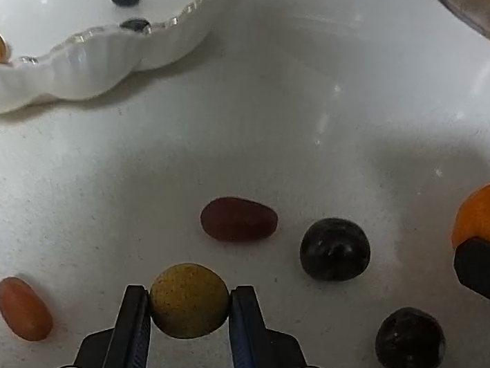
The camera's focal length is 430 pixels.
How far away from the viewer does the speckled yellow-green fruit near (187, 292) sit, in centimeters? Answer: About 11.3 centimeters.
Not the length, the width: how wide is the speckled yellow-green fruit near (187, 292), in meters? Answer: 0.022 meters, roughly.
